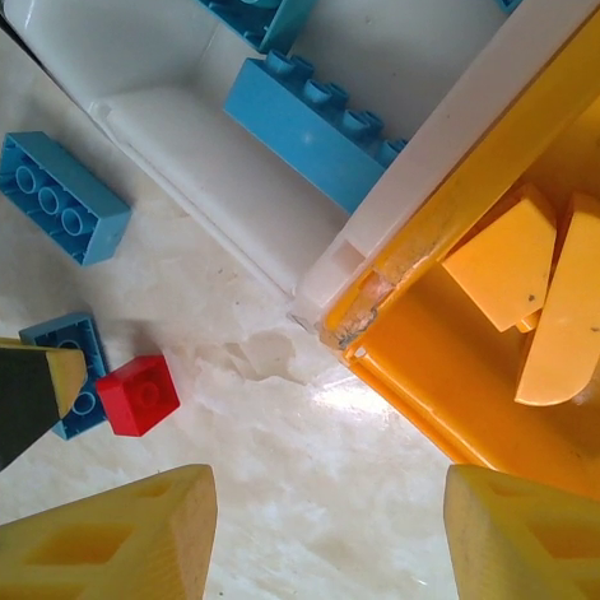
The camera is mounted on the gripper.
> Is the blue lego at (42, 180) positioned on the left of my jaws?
yes
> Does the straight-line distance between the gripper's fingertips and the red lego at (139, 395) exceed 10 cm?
yes
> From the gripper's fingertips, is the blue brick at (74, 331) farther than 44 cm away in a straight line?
no
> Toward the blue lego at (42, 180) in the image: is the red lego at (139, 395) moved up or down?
up
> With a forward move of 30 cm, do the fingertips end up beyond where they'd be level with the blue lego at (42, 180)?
yes
